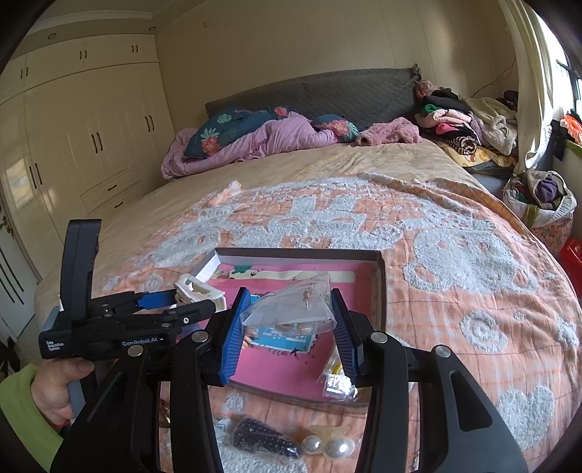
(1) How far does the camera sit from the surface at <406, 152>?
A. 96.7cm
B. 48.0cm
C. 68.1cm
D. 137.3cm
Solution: A.
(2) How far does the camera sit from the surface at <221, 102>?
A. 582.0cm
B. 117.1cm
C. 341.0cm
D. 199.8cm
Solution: D.
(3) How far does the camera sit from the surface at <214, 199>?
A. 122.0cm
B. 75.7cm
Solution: B.
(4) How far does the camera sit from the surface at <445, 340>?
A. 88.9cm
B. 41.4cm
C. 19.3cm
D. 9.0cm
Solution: C.
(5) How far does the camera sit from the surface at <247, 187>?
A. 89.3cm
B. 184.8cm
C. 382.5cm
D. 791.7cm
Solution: A.
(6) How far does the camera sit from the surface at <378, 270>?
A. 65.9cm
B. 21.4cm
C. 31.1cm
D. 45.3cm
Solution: C.
